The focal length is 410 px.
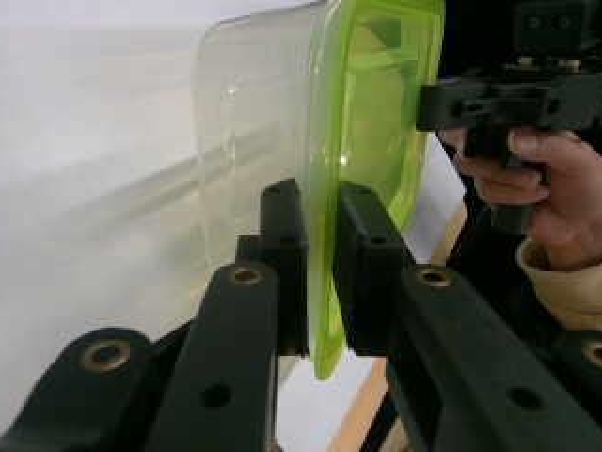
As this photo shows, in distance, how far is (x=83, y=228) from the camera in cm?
13.7

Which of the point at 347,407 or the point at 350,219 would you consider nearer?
the point at 350,219

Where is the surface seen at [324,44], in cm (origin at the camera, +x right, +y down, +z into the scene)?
(0.6, -4.5, 10.0)

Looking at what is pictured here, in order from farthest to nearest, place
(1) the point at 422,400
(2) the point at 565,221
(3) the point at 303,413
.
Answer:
(2) the point at 565,221 > (3) the point at 303,413 > (1) the point at 422,400

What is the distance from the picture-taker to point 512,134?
0.783 feet

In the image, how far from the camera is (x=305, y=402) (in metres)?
0.180

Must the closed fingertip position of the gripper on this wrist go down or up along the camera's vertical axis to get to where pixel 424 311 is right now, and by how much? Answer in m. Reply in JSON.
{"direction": "down", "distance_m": 0.019}

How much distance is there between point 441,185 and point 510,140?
0.219m

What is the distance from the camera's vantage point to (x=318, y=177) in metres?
0.107

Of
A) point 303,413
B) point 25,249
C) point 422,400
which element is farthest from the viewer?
point 303,413

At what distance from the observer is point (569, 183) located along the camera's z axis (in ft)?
0.860

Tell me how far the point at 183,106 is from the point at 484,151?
0.631ft

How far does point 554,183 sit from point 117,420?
0.291 meters

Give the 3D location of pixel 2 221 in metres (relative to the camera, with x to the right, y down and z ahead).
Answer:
(-0.090, -0.001, 0.119)

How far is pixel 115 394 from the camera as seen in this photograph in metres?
0.051

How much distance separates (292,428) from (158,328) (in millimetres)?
72

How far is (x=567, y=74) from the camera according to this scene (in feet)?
0.754

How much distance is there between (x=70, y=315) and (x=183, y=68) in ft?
0.451

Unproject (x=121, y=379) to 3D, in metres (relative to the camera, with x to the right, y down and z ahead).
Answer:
(-0.024, 0.020, 0.053)

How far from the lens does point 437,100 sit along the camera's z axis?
211mm

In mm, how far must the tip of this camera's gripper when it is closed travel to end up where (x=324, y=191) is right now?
7

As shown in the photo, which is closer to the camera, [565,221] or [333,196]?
[333,196]

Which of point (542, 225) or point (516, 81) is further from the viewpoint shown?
point (542, 225)

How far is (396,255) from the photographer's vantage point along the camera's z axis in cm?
8.3

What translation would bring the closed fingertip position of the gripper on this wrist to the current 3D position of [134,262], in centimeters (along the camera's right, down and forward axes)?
(-6.2, 1.8, 3.8)

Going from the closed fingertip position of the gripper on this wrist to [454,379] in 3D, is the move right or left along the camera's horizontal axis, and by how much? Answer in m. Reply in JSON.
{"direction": "right", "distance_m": 0.020}

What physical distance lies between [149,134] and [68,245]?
6.4 cm
